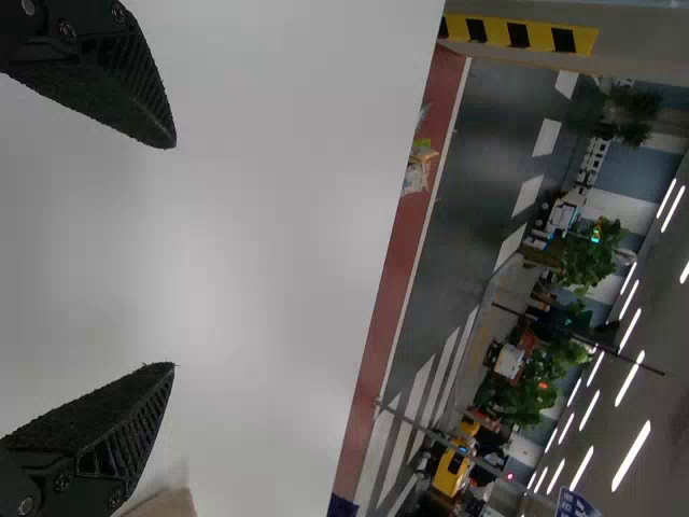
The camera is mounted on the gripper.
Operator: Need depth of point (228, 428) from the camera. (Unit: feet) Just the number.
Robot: 1.5
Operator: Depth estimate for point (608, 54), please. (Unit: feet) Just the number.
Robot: 5.6
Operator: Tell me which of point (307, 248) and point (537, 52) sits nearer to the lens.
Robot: point (307, 248)
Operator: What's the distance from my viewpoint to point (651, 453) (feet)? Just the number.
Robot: 16.8
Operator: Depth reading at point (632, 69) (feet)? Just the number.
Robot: 6.2
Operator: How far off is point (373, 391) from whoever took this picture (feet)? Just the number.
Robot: 12.4
